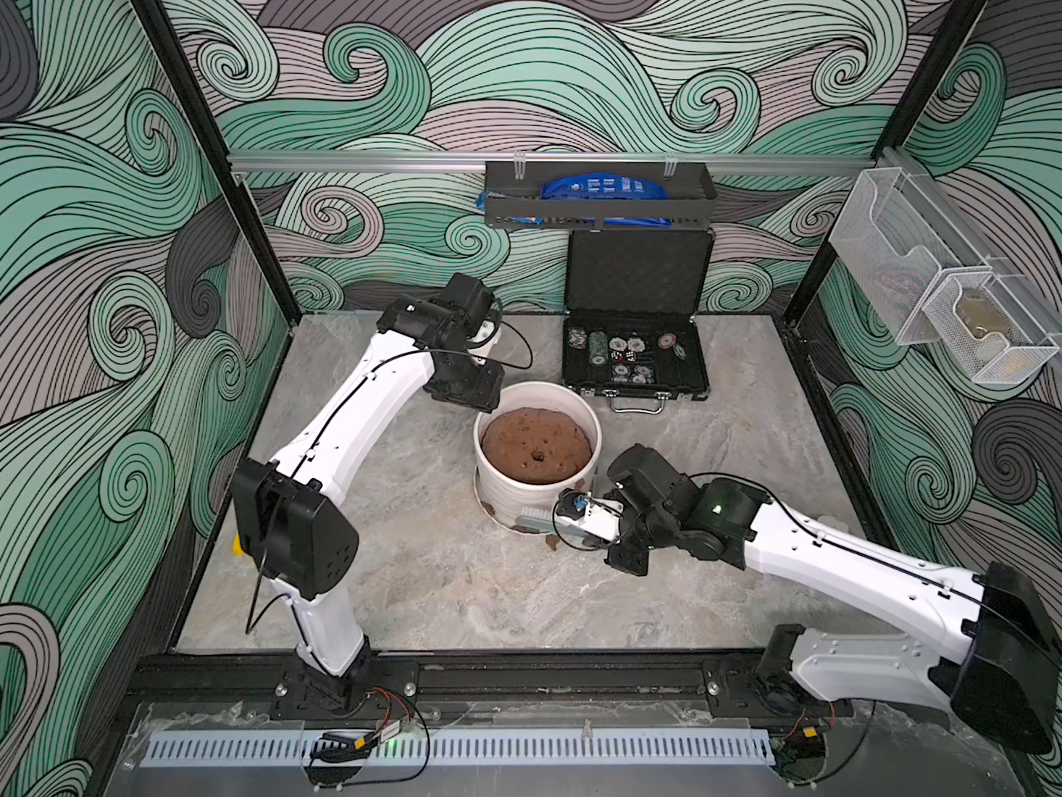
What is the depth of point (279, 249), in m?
1.14
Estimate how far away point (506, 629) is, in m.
0.80
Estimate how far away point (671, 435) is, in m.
1.03
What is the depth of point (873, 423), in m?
1.01
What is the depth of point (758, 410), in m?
1.07
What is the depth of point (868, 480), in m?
1.02
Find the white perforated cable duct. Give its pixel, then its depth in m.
(727, 743), 0.713 m
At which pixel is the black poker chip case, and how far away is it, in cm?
(634, 297), 116.5 cm
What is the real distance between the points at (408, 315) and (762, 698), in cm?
70.6
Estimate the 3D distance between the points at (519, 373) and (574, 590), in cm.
45.7
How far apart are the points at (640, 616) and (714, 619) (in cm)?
11.5
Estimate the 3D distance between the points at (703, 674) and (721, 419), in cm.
46.5
